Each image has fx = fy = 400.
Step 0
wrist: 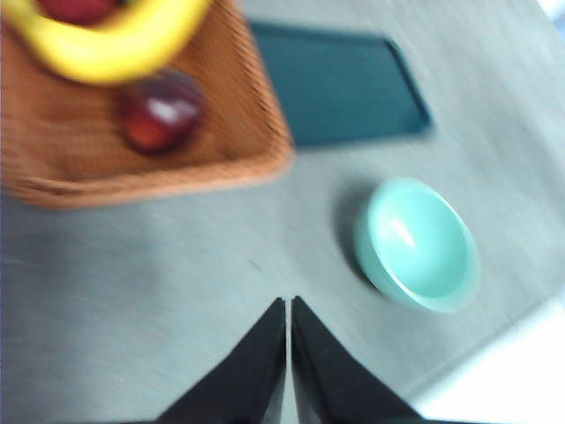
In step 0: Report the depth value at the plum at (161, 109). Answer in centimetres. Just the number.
28.2

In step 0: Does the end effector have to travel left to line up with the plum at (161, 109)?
yes

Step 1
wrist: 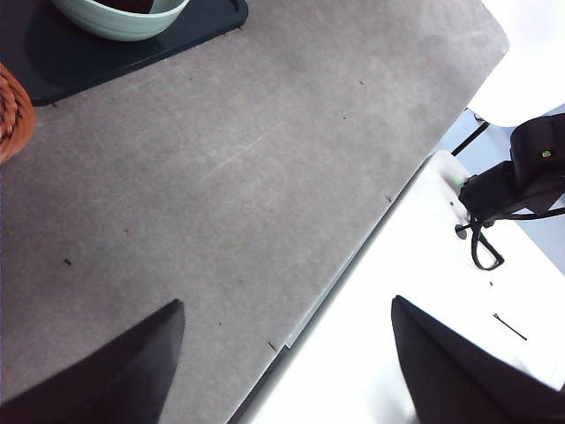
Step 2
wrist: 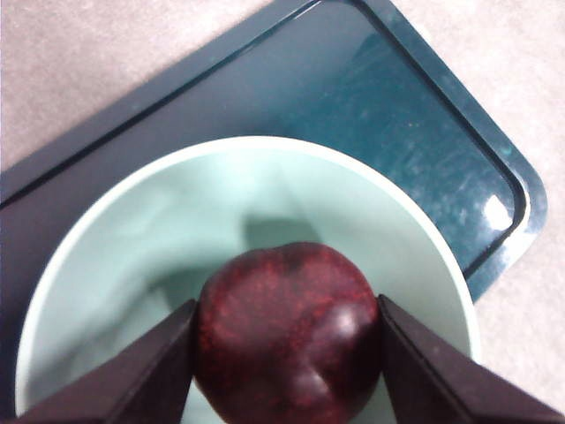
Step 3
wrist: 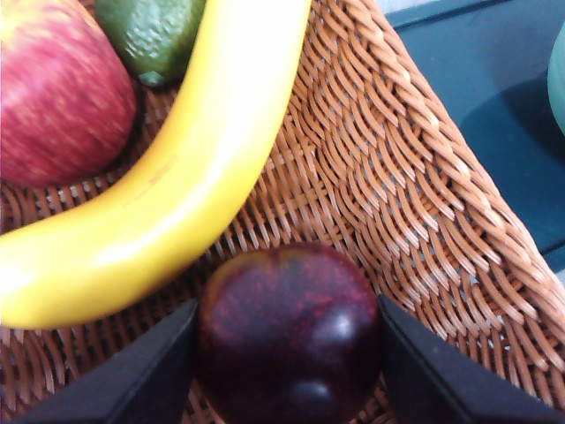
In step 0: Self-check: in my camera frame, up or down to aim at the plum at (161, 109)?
up

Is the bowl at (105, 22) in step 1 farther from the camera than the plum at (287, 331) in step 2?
yes

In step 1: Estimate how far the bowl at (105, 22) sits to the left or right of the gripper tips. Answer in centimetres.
left by 13.8

